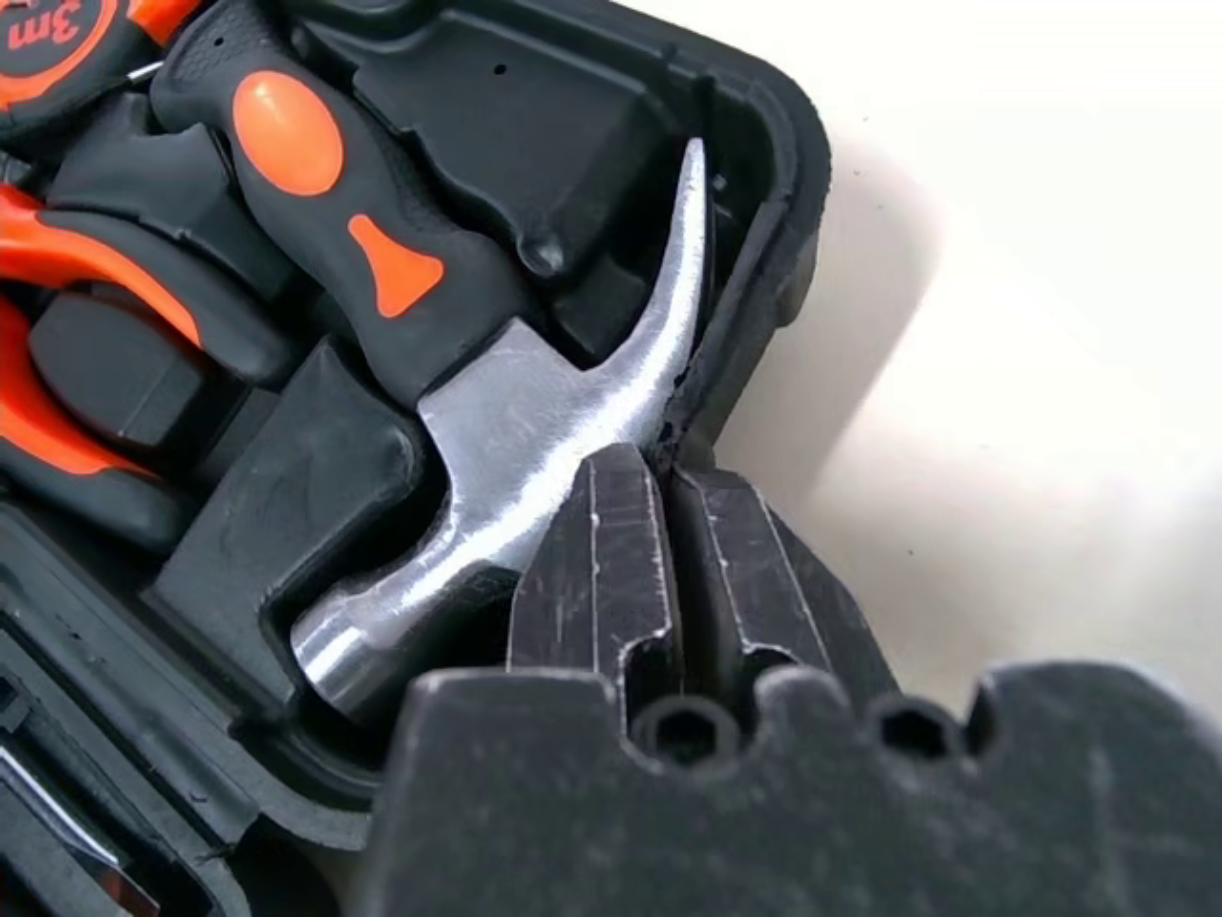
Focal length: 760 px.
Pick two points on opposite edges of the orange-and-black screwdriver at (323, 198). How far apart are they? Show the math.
Actual size ≈ 2.4 cm
Endpoints: (275, 239), (393, 140)
Apparent size = √((393 − 275)² + (239 − 140)²) = 154 px
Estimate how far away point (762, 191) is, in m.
0.100
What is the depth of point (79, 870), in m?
0.112
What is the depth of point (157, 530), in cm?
11.3
